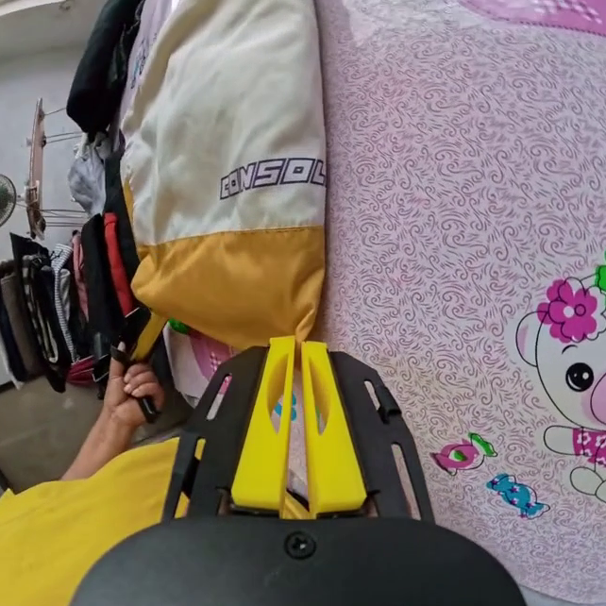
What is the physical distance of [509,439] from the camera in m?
0.106

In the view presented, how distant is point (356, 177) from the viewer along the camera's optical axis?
154mm

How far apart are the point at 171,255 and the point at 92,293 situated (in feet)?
1.349

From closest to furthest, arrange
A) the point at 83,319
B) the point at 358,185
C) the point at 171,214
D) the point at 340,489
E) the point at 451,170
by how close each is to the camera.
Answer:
the point at 340,489, the point at 451,170, the point at 358,185, the point at 171,214, the point at 83,319

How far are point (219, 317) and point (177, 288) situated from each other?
5.5 cm

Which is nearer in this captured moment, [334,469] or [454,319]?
[334,469]

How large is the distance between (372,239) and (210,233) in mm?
122

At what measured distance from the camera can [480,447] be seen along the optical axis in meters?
0.117

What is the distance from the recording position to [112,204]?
19.45 inches

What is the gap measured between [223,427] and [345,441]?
1.45 inches

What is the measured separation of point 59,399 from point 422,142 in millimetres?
2140

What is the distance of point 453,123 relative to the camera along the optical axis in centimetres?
10.8

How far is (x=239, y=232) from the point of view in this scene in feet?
0.589

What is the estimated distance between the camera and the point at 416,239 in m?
0.136

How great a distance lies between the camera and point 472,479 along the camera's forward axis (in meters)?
0.120

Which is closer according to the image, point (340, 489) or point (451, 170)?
point (340, 489)

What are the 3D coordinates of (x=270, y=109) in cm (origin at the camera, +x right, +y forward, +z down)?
(-1.9, 14.4, -12.2)

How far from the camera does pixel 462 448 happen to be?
125 mm

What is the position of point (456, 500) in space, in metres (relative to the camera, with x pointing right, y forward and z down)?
(0.104, 0.126, 0.126)

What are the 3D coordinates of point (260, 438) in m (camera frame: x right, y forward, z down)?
(-0.012, 0.069, 0.038)

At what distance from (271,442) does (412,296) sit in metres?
0.112

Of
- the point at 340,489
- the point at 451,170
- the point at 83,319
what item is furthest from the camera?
the point at 83,319

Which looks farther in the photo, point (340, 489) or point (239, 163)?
point (239, 163)
